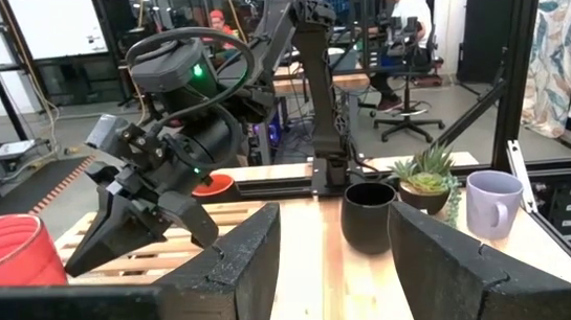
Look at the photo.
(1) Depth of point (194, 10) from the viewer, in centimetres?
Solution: 474.9
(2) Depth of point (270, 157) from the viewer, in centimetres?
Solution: 275.4
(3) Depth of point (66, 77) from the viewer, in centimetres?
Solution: 525.4
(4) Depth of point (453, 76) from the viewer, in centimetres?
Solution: 517.0
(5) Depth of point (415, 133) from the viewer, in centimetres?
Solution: 355.2
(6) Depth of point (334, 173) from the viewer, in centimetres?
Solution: 79.8
